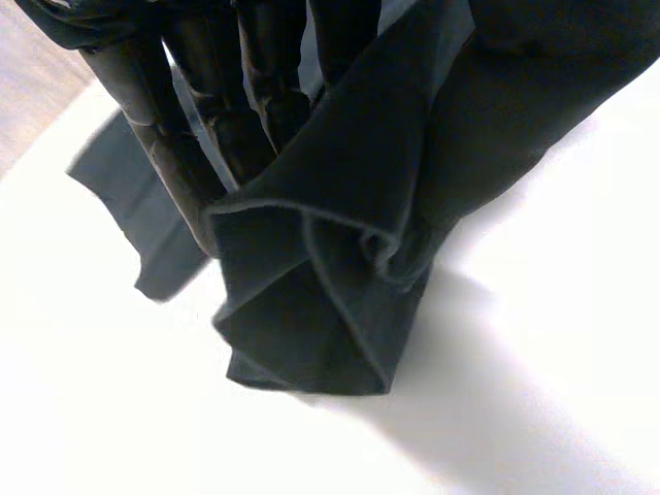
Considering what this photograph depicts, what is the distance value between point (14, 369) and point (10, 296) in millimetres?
116

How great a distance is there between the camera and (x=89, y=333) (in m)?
0.290

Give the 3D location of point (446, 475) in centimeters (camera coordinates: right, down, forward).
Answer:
(4.8, 9.4, 16.7)

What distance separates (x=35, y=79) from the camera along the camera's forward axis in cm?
63.3

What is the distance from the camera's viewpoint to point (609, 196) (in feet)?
0.647

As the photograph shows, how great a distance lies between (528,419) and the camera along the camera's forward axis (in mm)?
168

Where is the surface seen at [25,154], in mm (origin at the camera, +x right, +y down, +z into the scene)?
(-496, -157, 651)

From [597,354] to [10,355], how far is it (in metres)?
0.399

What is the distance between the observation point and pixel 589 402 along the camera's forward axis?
6.34 inches

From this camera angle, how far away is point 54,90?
0.654m

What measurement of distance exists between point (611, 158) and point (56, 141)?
26.81 inches

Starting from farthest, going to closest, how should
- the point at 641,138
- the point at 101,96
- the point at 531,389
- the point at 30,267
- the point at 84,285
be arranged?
1. the point at 101,96
2. the point at 30,267
3. the point at 84,285
4. the point at 641,138
5. the point at 531,389

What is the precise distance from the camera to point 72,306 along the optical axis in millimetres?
320

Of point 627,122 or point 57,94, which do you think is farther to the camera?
point 57,94

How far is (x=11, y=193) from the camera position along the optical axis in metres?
0.565

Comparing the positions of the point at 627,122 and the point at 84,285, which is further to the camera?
the point at 84,285

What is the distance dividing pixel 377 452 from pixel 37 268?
38.1cm

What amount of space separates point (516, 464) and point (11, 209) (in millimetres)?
631

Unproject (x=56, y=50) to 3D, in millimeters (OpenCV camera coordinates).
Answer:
(-438, -321, 640)

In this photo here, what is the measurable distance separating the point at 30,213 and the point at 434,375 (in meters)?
0.521

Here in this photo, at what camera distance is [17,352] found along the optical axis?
1.048 feet

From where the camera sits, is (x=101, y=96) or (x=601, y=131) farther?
(x=101, y=96)

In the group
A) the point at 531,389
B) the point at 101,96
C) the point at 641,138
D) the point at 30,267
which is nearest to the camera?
the point at 531,389
